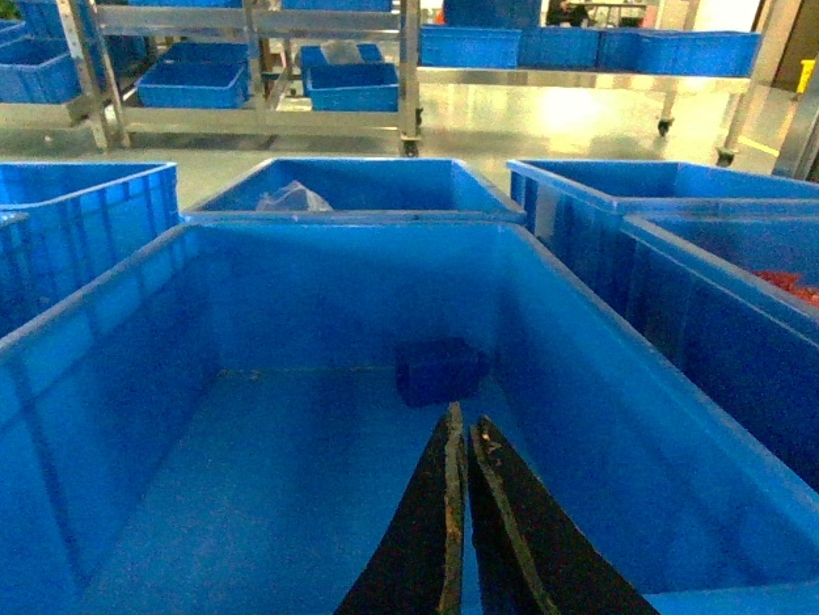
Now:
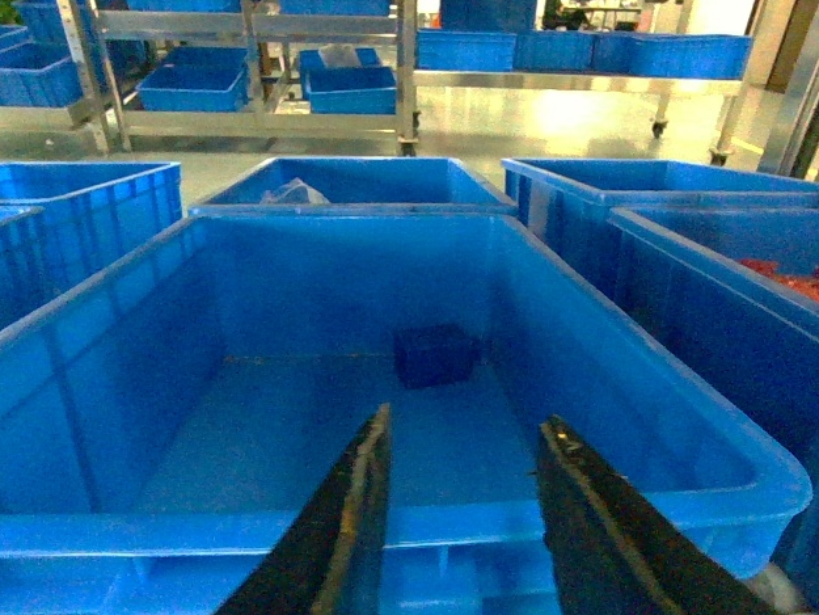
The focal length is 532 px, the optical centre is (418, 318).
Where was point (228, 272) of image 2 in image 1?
[222, 282]
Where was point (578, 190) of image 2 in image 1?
[588, 196]
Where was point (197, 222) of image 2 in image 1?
[188, 230]
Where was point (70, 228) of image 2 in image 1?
[58, 235]
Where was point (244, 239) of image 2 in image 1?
[238, 248]
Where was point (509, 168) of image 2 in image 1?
[514, 170]
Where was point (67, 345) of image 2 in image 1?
[37, 376]
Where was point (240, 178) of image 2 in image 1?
[237, 181]
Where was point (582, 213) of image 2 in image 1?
[592, 220]
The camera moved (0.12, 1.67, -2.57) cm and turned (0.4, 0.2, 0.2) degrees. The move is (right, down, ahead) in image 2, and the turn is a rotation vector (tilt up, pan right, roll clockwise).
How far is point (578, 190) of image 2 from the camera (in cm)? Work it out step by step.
Same point in image 1: (588, 196)
Lens distortion: small
Without the rotation = (588, 196) rotated by (-0.4, -0.2, -0.2) degrees = (585, 199)
Disparity in y = 199 − 190 = 9 px, too small to triangulate
Estimated depth ≈ 62.3 cm
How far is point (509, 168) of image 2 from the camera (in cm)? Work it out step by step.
Same point in image 1: (514, 170)
Lens distortion: small
Without the rotation = (514, 170) rotated by (-0.4, -0.2, -0.2) degrees = (511, 174)
Disparity in y = 174 − 168 = 6 px, too small to triangulate
Estimated depth ≈ 94.1 cm
